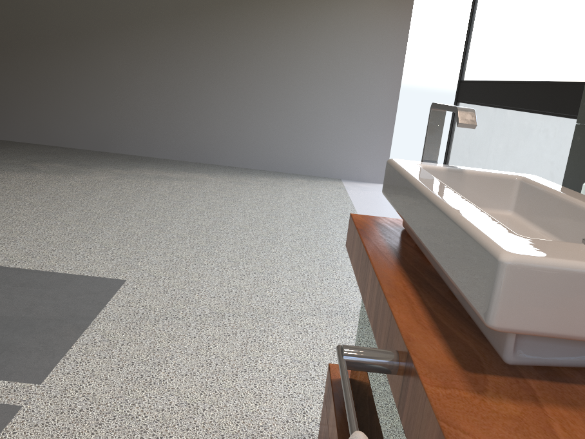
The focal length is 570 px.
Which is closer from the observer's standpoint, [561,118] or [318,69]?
[561,118]

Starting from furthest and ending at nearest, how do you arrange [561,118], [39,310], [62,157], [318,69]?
[318,69]
[62,157]
[561,118]
[39,310]

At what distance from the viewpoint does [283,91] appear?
6.06 meters

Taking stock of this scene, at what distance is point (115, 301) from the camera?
96.1 inches

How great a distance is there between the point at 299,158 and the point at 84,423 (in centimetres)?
482

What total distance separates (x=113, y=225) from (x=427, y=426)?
10.5ft

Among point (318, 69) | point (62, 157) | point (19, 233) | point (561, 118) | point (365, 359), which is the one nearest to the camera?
point (365, 359)

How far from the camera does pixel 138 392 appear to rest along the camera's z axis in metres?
1.80

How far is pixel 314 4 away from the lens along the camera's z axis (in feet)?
19.2

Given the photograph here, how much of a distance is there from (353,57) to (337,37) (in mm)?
269

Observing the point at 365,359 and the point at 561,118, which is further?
the point at 561,118

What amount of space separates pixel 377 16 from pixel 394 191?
16.9 ft

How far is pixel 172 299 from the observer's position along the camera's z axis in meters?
2.53

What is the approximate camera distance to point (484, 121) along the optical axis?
4108 mm

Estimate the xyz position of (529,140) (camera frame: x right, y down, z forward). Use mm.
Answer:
(1490, -498, 3594)

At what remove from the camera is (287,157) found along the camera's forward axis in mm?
6225

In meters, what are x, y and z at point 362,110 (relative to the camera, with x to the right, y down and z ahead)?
(0.75, -1.16, 6.10)

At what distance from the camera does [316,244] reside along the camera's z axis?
3649mm

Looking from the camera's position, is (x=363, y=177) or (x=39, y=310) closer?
(x=39, y=310)

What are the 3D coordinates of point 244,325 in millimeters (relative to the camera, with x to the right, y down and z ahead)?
(-198, 438, 2356)

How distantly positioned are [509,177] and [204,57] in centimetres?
517

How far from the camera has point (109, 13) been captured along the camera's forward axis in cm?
587

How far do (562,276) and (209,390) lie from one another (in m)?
1.46
